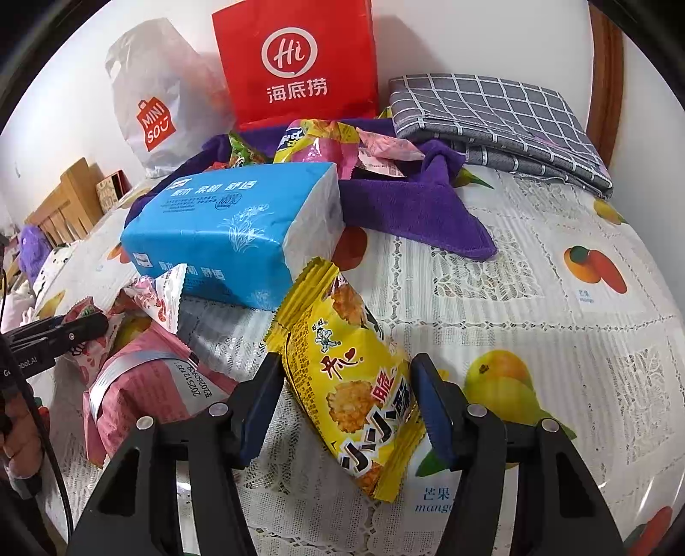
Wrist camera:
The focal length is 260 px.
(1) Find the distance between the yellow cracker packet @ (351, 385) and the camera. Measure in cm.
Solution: approximately 9.0 cm
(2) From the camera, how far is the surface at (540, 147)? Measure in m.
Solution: approximately 0.222 m
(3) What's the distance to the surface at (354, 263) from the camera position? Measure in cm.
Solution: approximately 17.6 cm
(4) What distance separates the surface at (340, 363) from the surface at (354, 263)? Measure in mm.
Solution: approximately 96 mm
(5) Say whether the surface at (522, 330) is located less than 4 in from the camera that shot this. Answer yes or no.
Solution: no
